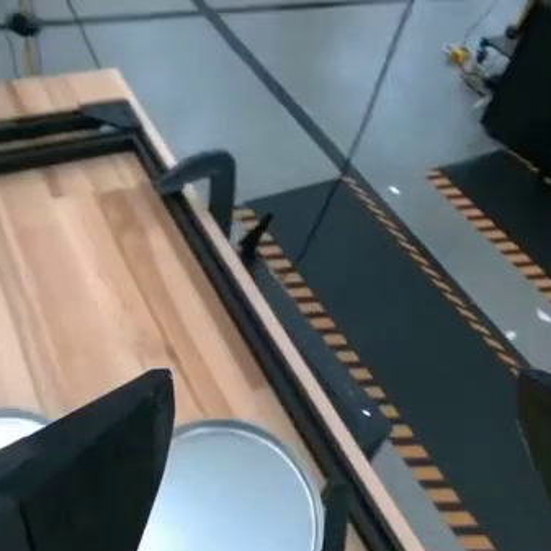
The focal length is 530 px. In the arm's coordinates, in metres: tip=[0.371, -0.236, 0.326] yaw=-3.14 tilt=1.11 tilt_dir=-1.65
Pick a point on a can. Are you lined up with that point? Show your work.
Can: at (232, 532)
Where the gripper would land if lowered straight down: (292, 529)
Offset right in the image ≈ -0.019 m
Offset up in the image ≈ -0.002 m
Image right, in the arm's axes = (cos(yaw), sin(yaw)) = (cos(-3.14), sin(-3.14)) = (-1.000, -0.002)
Image up, in the arm's axes = (-sin(yaw), cos(yaw)) = (0.002, -1.000)
Move = offset right · image right + offset up · image up = -0.019 · (-1.000, -0.002) + (-0.002) · (0.002, -1.000) = (0.019, 0.002) m
Target = tip + move = (0.371, -0.236) + (0.019, 0.002) = (0.390, -0.234) m
Distance to move = √(0.019² + 0.002²) = 0.019 m
Lined up (within 0.02 m)? 0.019 < 0.02, so yes
